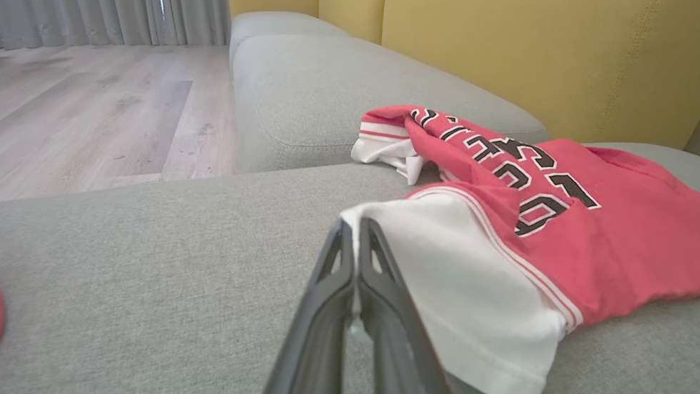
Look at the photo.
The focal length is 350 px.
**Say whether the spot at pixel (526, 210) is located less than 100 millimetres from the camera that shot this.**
No.

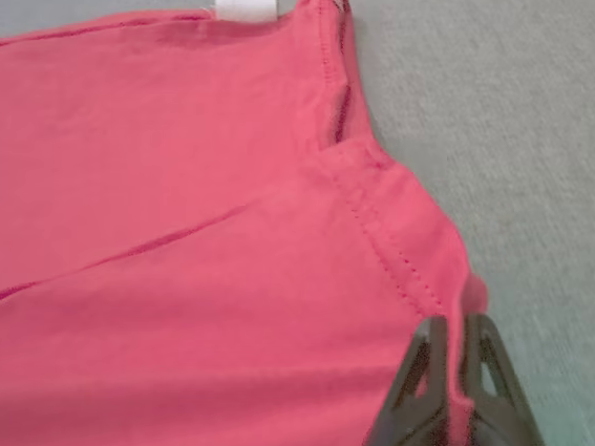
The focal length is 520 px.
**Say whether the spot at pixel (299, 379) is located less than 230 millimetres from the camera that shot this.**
Yes.

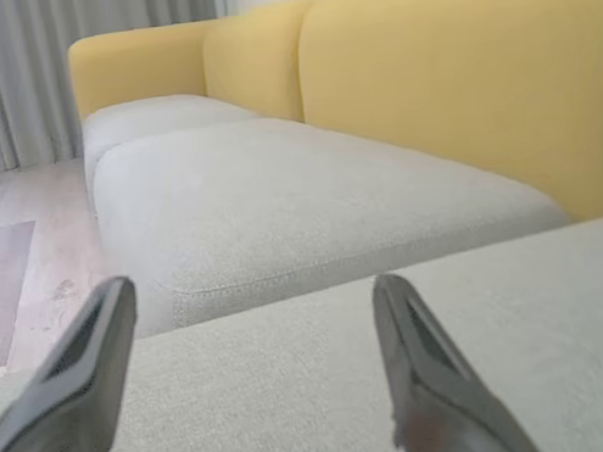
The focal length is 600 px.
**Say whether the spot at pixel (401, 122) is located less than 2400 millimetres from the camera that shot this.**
Yes.

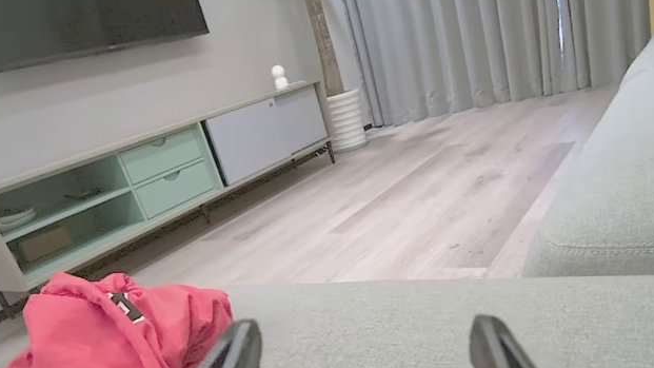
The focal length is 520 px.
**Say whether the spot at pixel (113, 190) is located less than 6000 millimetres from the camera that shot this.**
Yes.

